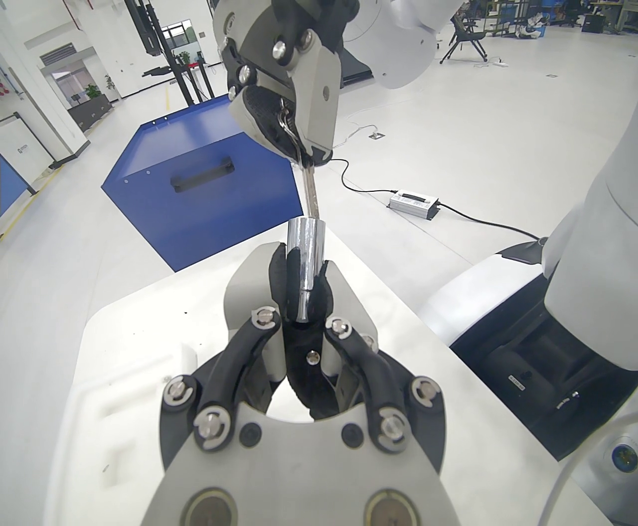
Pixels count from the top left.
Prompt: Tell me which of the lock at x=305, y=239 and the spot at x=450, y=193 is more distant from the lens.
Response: The spot at x=450, y=193.

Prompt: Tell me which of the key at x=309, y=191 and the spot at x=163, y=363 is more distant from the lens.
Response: The spot at x=163, y=363.

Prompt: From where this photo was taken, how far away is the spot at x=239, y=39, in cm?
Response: 12.0 cm.

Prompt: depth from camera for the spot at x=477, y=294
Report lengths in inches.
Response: 25.7 in.

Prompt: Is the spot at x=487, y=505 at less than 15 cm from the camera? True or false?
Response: False.

